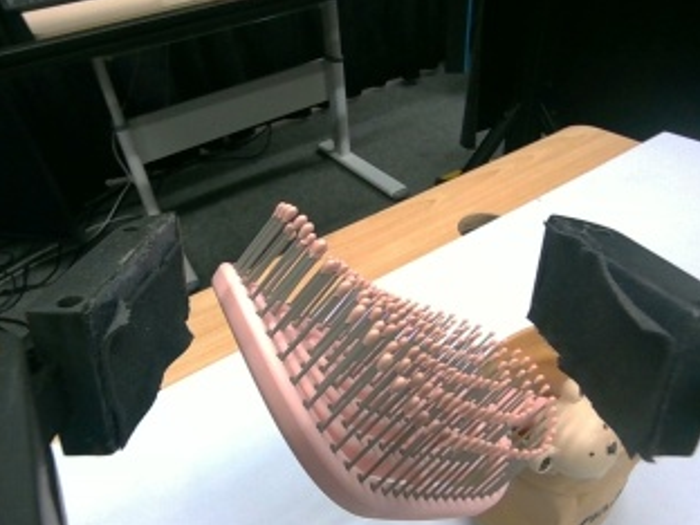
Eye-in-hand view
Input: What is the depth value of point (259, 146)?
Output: 205.6 cm from the camera.
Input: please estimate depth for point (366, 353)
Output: It's roughly 9.7 cm from the lens.
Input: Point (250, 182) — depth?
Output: That's 182.6 cm.
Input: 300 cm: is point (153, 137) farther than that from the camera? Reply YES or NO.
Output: NO
